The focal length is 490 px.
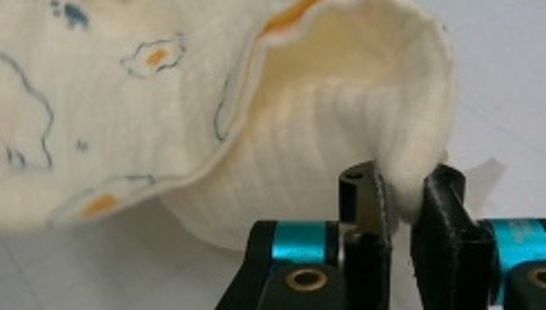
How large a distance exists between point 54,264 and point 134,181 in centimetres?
10.2

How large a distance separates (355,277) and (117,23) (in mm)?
106

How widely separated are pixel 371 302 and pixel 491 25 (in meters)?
0.271

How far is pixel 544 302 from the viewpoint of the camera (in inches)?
2.29

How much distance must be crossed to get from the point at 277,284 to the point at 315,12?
7.9 cm

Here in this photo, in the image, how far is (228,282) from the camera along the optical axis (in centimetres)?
18.0

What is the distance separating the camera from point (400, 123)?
10.0 cm

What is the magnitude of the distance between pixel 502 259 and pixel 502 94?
19.8 cm

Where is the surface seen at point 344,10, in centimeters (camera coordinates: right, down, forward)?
(1.8, -3.6, 12.3)

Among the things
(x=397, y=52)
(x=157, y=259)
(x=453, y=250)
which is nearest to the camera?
(x=453, y=250)

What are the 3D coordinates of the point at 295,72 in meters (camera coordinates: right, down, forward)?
(0.006, -0.021, 0.124)

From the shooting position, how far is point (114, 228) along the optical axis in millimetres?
202

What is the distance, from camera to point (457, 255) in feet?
0.234

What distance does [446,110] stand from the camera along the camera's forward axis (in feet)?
0.337

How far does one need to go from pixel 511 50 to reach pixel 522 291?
0.252m

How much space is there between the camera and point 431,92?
0.345 feet

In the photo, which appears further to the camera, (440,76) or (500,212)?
(500,212)

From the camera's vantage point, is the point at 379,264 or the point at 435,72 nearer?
the point at 379,264

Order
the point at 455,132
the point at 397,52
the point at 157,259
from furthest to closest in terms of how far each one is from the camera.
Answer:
the point at 455,132 → the point at 157,259 → the point at 397,52

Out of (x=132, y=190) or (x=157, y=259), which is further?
(x=157, y=259)

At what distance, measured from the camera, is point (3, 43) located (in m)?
0.128

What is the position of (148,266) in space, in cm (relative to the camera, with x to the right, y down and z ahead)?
(-4.6, 4.2, 18.8)

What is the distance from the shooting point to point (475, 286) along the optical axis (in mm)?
72
